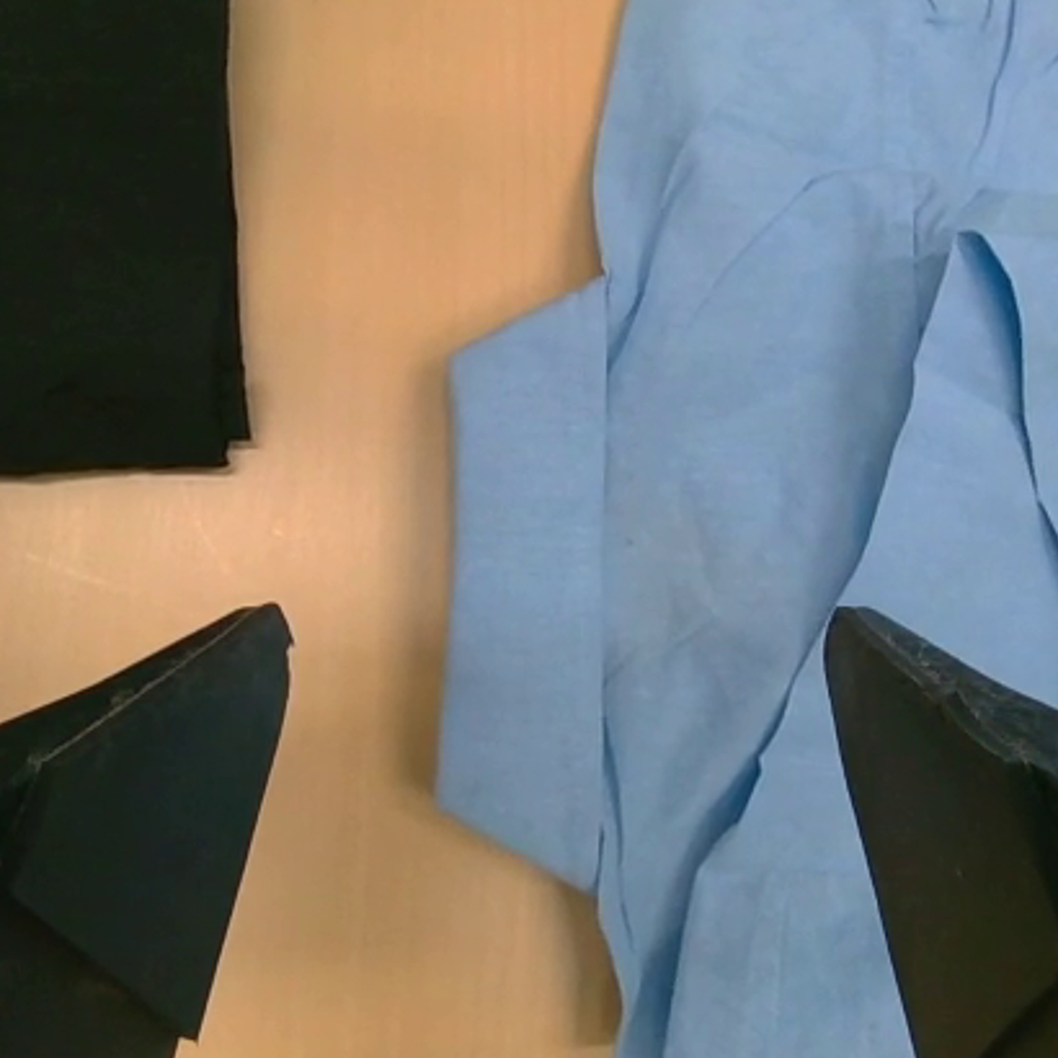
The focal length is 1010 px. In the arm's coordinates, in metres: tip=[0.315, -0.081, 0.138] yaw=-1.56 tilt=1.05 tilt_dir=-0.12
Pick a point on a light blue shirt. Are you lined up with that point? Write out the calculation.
Light blue shirt: pixel (796, 401)
Going straight down, the gripper lands at: (478, 645)
Error right in the picture ≈ 0.091 m
Error up in the picture ≈ 0.069 m
Picture right, in the arm's axes = (cos(yaw), sin(yaw)) = (cos(-1.56), sin(-1.56)) = (0.011, -1.000)
Picture up, in the arm's axes = (-sin(yaw), cos(yaw)) = (1.000, 0.011)
Move = error right × picture right + error up × picture up = 0.091 × (0.011, -1.000) + 0.069 × (1.000, 0.011) = (0.070, -0.090) m
Target = tip + move = (0.315, -0.081) + (0.070, -0.090) = (0.385, -0.171) m
Distance to move = √(0.070² + (-0.090)²) = 0.114 m
Lined up (within 0.02 m)? 0.114 ≥ 0.02, so no
